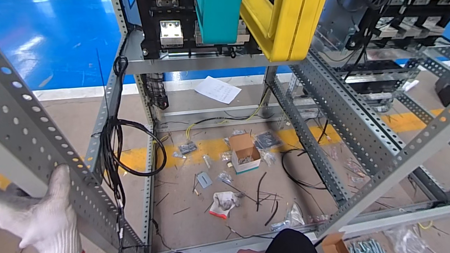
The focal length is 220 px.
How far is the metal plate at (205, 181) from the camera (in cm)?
107.0
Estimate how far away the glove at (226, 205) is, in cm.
98.3
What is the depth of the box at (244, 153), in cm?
112.8
